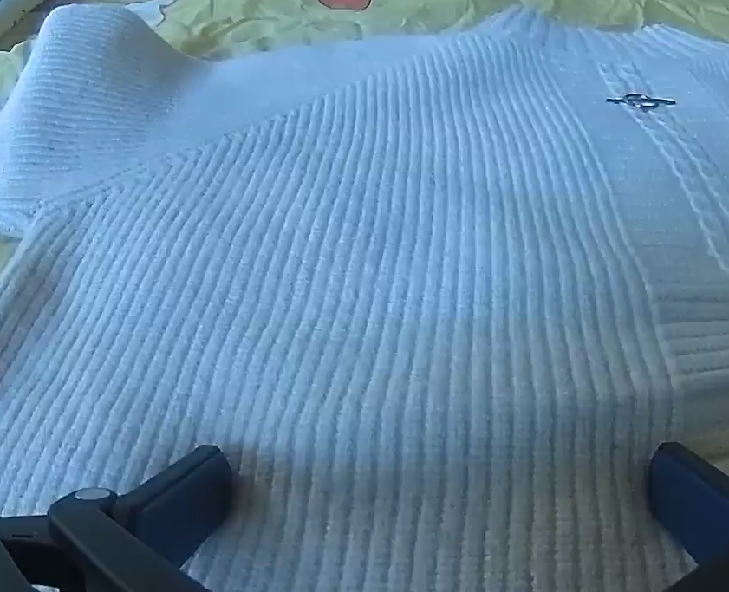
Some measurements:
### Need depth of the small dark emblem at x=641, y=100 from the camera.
Depth: 28.4 cm.

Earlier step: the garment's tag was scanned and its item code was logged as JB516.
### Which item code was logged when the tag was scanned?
Item code JB516

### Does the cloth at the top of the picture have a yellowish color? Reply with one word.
Yes

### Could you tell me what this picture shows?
A pale ribbed knit garment lies spread out on a yellowish patterned cloth, with two dark gripper fingers at the bottom of the view.

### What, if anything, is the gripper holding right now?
There is nothing held between its open fingers.

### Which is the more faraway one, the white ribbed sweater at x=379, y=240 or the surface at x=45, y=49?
The surface at x=45, y=49 sits farther back.

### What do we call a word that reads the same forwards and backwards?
It is called a palindrome.

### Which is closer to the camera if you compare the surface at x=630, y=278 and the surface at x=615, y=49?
The surface at x=630, y=278, it seems.

